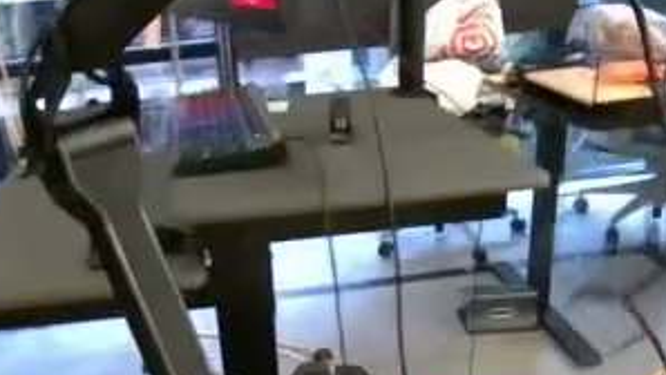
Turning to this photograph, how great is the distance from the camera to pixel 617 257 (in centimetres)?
293.6

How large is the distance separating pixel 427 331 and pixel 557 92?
2.845ft

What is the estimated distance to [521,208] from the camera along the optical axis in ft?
10.587

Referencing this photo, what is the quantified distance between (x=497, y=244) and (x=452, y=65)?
736 millimetres

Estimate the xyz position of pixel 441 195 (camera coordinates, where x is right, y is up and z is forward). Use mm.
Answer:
(126, -11, 875)

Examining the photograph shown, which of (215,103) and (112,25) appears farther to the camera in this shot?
(215,103)

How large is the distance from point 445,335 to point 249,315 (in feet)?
5.433

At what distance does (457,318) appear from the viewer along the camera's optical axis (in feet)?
8.353

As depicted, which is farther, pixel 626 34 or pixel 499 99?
pixel 499 99

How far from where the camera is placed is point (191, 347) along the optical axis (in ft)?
1.790

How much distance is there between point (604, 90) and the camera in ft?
6.871

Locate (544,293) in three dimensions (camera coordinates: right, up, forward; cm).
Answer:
(71.1, -36.6, 250.3)

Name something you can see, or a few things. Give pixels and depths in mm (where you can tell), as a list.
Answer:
- thin dark cord (398, 280)
- keyboard (222, 132): 1048 mm

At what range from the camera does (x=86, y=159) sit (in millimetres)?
528

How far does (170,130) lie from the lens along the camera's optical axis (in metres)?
1.095

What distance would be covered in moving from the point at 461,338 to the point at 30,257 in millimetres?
1768

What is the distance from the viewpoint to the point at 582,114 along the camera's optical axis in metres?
2.053

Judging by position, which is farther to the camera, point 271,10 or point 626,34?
point 626,34
